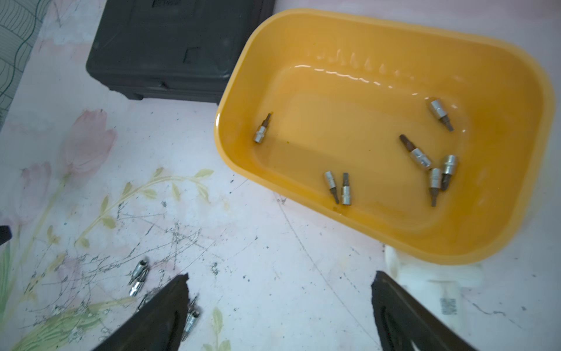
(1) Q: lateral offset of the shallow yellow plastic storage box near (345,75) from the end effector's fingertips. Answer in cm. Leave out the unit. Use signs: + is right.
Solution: 7.7
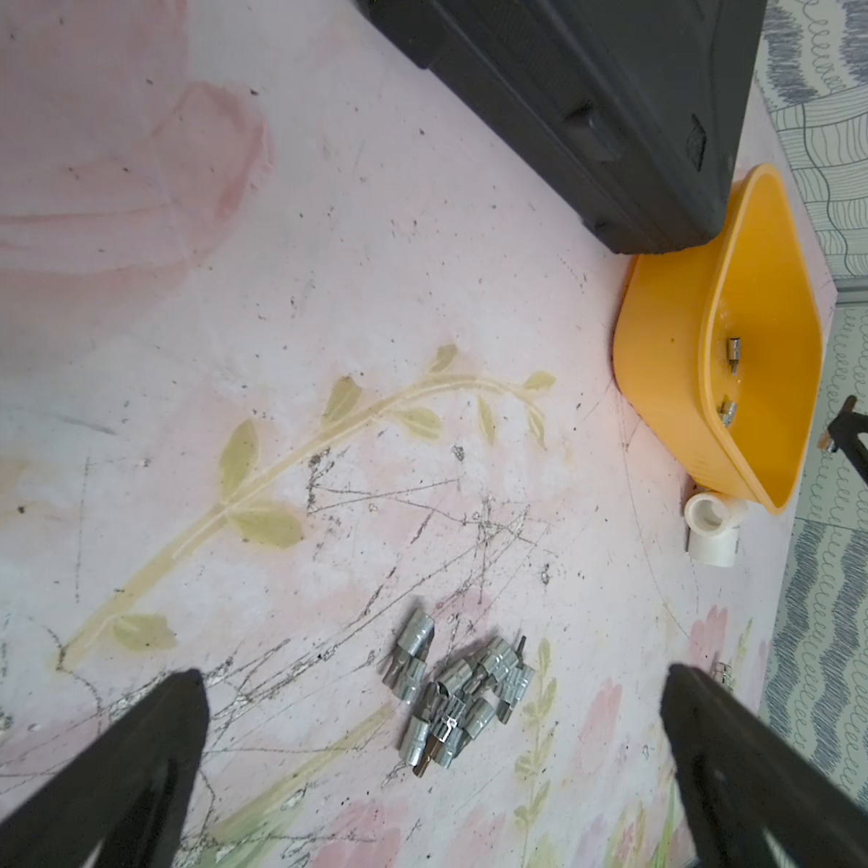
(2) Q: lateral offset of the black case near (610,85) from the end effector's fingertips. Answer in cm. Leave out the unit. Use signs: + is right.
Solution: 6.8
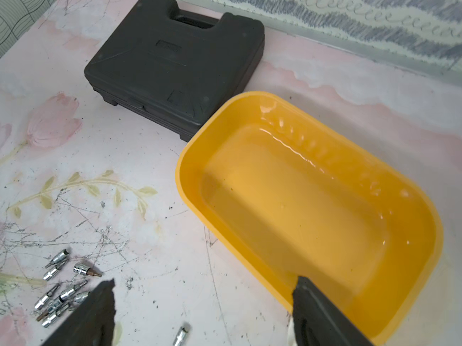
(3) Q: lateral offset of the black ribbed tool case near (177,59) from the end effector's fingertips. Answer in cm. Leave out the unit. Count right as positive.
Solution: -3.8
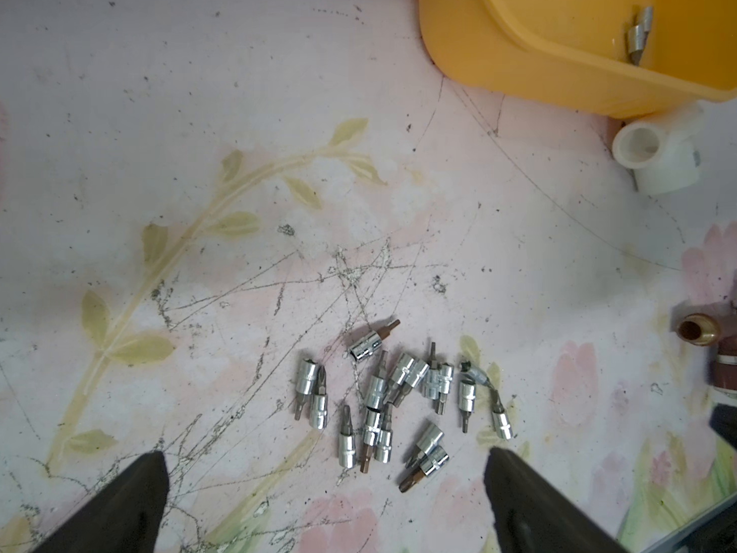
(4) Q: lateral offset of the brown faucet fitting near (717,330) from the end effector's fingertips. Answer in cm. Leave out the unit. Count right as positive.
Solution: 33.6
